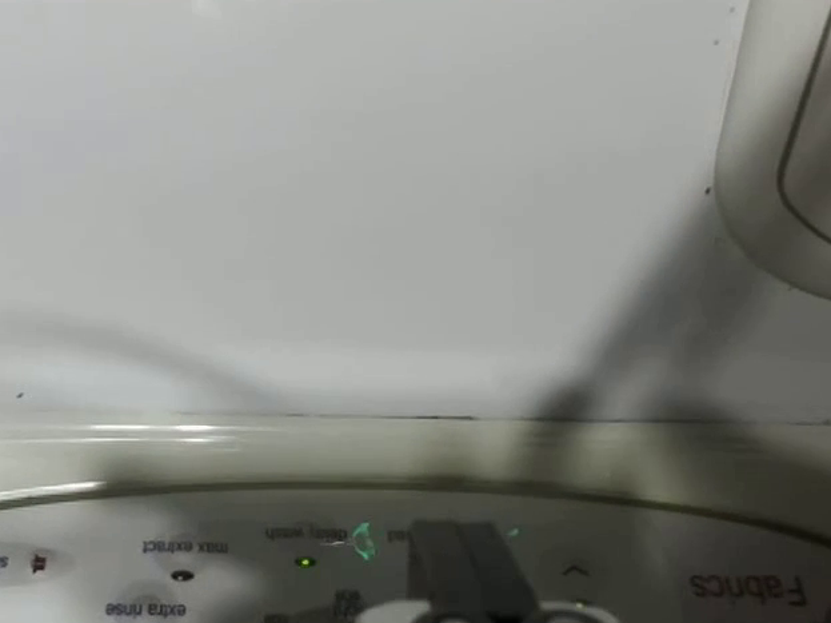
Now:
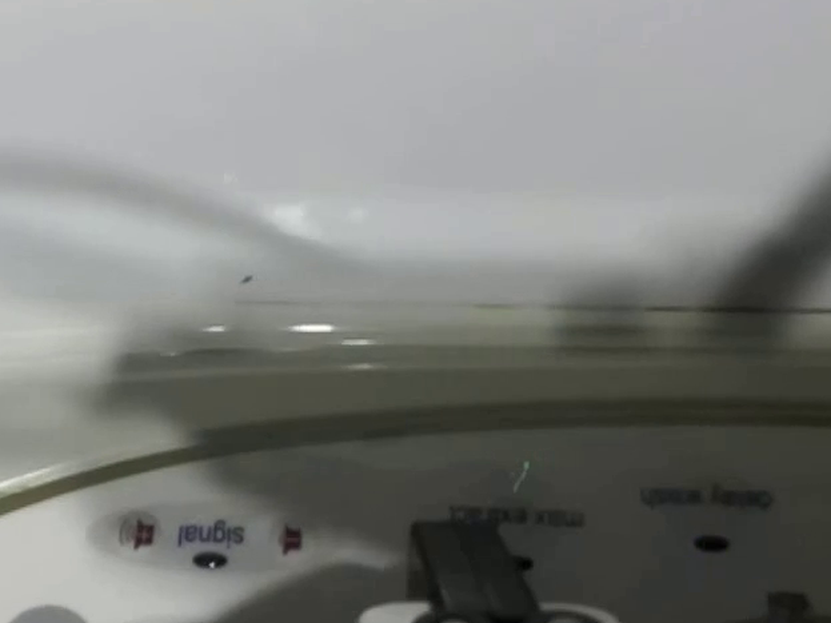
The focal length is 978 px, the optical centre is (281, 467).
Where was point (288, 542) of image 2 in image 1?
[37, 565]
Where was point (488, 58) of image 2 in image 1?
[157, 262]
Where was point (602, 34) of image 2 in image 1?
[222, 251]
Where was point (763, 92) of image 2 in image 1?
[322, 286]
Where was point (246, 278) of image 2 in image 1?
[18, 391]
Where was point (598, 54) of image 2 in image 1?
[222, 262]
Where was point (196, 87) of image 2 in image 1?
out of view
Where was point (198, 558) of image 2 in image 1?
out of view
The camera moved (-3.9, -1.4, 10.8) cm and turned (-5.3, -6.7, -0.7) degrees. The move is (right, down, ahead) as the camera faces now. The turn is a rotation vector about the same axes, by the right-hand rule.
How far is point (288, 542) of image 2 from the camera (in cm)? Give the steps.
Match in image 1: (37, 565)
Lens distortion: small
Without the rotation = (37, 565) rotated by (5.3, 6.7, 0.7) degrees = (156, 471)
Parallax in x = 156 - 288 = -132 px
Pixels from centre = 156 - 281 = -125 px
Depth = (focal length × move right - pixels from centre × move ahead) / parallax = (978 × (-3.9) - (-125) × 10.8) / (-132) = (-3814.2 - (-1350)) / (-132) = -2464.2 / (-132) = 18.7 cm
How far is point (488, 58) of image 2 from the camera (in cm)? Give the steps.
Match in image 1: (157, 262)
Lens distortion: small
Without the rotation = (157, 262) rotated by (5.3, 6.7, 0.7) degrees = (274, 167)
Parallax in x = 274 - 488 = -214 px
Pixels from centre = 274 - 281 = -7 px
Depth = (focal length × move right - pixels from centre × move ahead) / parallax = (978 × (-3.9) - (-7) × 10.8) / (-214) = (-3814.2 - (-75.6)) / (-214) = -3738.6 / (-214) = 17.5 cm
